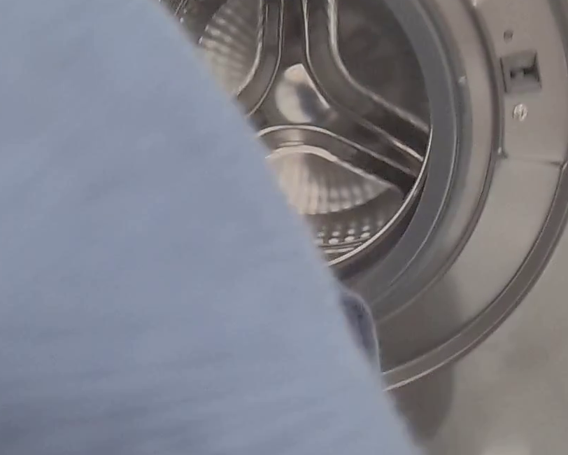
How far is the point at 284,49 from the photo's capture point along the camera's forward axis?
18.32 inches

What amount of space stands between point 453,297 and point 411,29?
0.552 ft

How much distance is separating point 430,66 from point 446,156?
52 mm

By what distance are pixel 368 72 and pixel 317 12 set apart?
10.5cm

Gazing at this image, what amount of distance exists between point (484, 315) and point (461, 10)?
189 millimetres

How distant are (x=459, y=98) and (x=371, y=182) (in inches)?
13.19

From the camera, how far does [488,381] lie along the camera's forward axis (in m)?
0.26

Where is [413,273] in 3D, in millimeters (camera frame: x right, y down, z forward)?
(86, 31, 242)

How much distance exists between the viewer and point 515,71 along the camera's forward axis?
0.589 ft

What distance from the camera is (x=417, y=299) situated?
0.25 metres

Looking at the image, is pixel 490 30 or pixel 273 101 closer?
pixel 490 30

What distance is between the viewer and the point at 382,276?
0.25 metres

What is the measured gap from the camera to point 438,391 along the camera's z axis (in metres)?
0.27

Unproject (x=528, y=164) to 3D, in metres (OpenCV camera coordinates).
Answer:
(0.144, -0.032, 0.197)

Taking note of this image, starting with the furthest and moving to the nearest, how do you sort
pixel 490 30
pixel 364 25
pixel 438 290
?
pixel 364 25, pixel 438 290, pixel 490 30

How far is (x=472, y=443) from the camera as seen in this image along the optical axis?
286mm

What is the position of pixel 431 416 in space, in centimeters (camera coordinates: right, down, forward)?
(12.4, 15.3, 28.3)

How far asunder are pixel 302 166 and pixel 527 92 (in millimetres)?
374

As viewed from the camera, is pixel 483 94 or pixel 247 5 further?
pixel 247 5

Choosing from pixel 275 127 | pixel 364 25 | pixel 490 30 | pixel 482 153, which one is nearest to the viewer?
pixel 490 30

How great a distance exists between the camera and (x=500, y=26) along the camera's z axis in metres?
0.17

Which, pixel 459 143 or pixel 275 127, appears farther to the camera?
pixel 275 127

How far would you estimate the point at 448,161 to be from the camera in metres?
0.21
